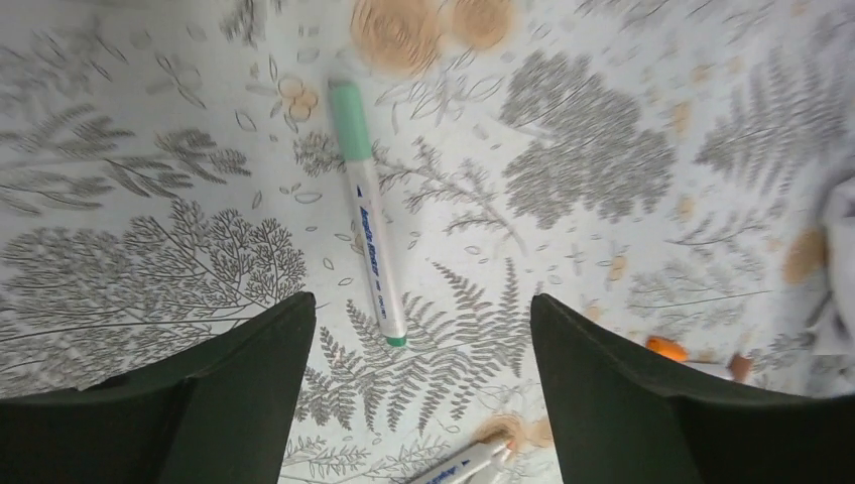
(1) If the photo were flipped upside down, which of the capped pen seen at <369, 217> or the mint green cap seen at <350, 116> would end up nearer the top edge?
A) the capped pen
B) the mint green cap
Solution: A) the capped pen
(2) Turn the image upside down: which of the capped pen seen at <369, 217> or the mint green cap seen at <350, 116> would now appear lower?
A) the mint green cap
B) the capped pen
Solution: A) the mint green cap
